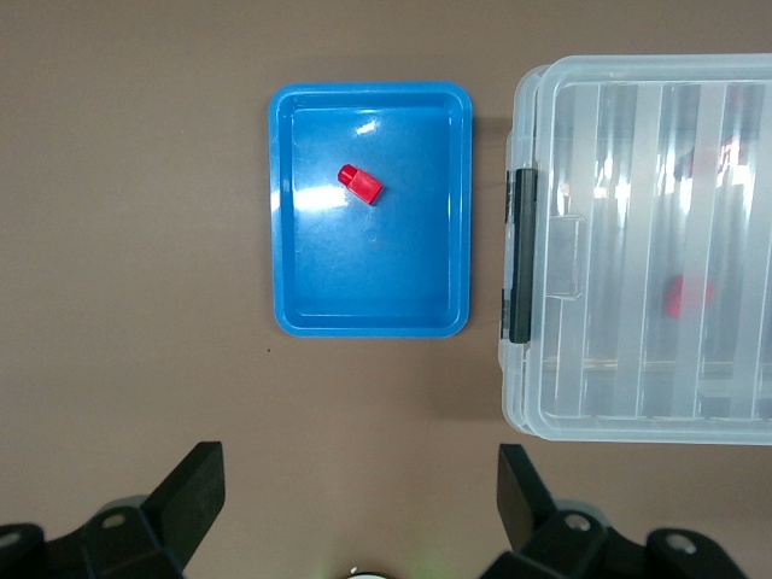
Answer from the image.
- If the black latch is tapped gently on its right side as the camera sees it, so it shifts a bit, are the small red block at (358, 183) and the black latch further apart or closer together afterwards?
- Closer together.
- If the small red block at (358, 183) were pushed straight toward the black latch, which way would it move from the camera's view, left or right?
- Right.
